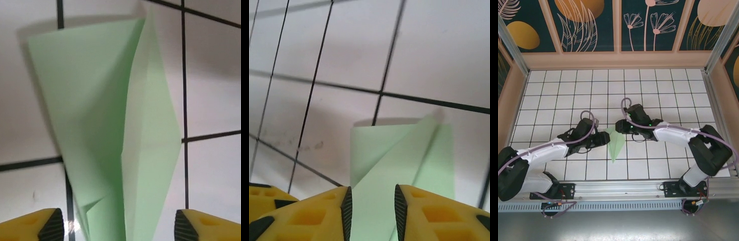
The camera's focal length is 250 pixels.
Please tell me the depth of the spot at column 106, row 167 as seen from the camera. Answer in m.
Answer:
0.153
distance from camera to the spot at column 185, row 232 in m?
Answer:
0.080
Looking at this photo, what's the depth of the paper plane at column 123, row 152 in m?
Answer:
0.161
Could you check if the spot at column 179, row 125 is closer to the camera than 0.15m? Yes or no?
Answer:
No
